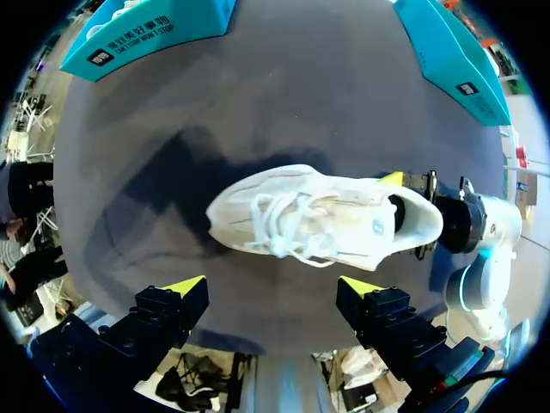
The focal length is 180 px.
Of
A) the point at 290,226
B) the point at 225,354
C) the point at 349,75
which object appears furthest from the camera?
the point at 225,354

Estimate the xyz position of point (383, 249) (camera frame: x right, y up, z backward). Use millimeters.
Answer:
(110, -39, -155)

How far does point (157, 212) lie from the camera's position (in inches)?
9.95

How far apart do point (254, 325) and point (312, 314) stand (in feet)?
0.367

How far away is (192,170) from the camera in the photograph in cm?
24.2

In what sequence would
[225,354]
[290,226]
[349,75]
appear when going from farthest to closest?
[225,354], [349,75], [290,226]

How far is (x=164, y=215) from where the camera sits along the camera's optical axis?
254 millimetres

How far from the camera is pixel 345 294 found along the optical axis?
94mm

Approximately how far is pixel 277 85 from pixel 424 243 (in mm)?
286

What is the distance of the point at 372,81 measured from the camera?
0.216m

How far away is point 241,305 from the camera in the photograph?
0.287 meters

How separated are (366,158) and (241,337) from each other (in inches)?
15.92

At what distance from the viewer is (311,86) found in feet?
0.723

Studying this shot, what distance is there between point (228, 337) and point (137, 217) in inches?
11.67

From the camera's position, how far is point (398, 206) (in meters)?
0.222

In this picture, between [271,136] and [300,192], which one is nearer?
[300,192]

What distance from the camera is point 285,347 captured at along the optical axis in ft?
1.031

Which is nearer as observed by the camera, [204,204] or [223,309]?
[204,204]

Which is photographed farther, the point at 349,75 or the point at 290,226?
the point at 349,75

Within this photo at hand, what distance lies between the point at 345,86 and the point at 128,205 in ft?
1.361

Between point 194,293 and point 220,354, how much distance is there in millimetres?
1865

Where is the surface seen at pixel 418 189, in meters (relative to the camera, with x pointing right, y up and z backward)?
(0.204, 0.029, -0.195)

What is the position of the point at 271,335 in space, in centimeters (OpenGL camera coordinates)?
(-0.3, -25.4, -30.5)
